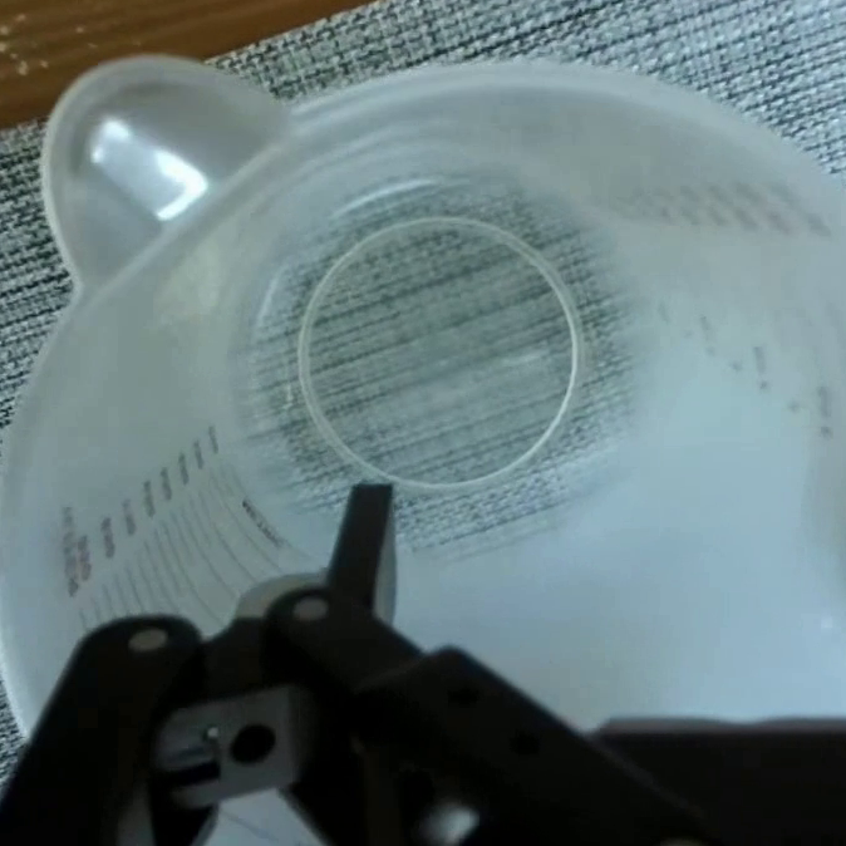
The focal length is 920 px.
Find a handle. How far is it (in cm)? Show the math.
Position in the image: (161, 143)
Edges: (46, 215), (225, 73)
Span in pixels = sqrt((225 - 46)^2 + (215 - 73)^2) = 228 px
True span ≈ 5.2 cm
Depth = focal length * true span / span in pixels = 920 * 5.2 / 228 = 21.0 cm
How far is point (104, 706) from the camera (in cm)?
9.7
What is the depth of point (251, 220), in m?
0.207
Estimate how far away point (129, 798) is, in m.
0.085
